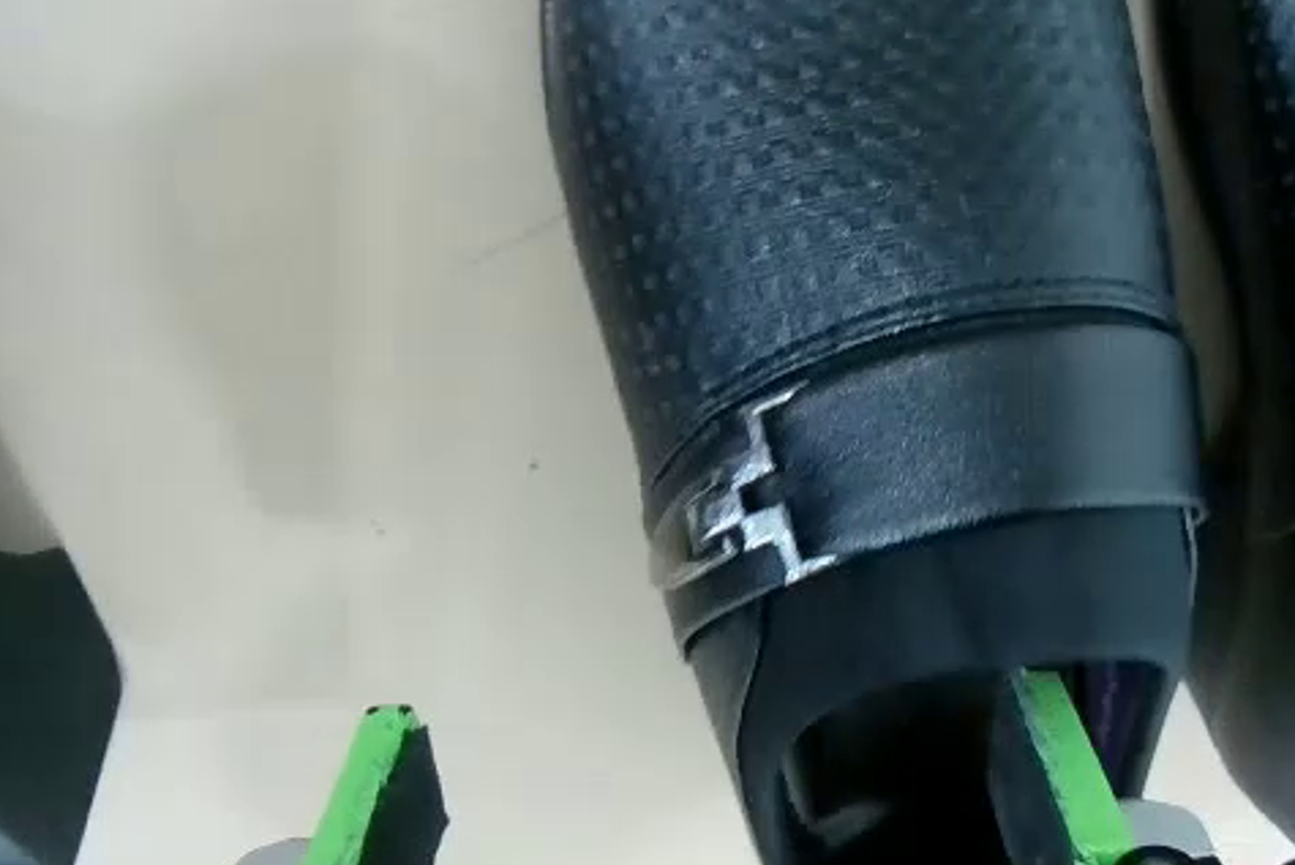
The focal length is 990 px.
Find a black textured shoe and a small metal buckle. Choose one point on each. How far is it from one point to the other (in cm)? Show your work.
Black textured shoe: pixel (846, 115), depth: about 11.5 cm
Small metal buckle: pixel (718, 519), depth: about 12.5 cm
Gap in the image plane: about 5.2 cm
Depth gap = 12.5 - 11.5 = 1.0 cm
Straight-line distance = sqrt(gap in the image plane^2 + depth gap^2) = sqrt(5.2^2 + 1.0^2) = 5.3 cm
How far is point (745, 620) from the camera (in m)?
0.125
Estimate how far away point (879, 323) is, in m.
0.115
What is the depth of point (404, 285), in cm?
18.2
